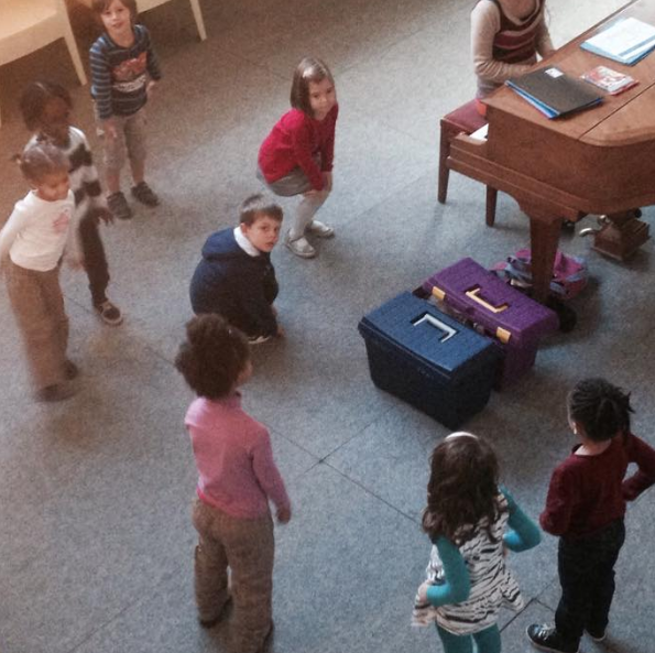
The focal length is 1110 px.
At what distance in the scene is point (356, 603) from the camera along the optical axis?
138 inches

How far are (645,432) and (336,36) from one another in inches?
135

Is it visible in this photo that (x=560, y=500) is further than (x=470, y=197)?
No

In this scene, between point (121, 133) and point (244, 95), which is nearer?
point (121, 133)

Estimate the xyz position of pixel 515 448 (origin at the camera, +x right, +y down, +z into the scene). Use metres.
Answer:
(0.68, 0.44, 3.97)

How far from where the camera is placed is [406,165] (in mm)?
5451

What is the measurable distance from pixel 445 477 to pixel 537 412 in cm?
164

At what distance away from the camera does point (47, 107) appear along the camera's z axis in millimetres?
3974

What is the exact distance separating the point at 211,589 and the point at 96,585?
469mm

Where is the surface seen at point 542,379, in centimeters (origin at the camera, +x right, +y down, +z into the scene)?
(83, 20, 424)

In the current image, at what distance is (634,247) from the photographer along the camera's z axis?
481 centimetres

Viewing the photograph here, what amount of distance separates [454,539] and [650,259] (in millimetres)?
2605

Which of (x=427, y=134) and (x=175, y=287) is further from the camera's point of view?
(x=427, y=134)

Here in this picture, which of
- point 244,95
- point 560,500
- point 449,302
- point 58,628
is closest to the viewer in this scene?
point 560,500

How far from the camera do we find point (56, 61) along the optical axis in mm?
6412

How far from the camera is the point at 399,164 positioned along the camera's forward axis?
5464mm

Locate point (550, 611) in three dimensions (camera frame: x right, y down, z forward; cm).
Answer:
(70, 89, 344)

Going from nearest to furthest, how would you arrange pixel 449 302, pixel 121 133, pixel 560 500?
pixel 560 500 → pixel 449 302 → pixel 121 133

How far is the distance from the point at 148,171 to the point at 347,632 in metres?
2.83

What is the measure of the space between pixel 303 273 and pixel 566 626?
6.95ft

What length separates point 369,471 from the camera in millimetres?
3927

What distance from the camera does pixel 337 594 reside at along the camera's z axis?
3.53 metres

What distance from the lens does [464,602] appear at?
2728 mm
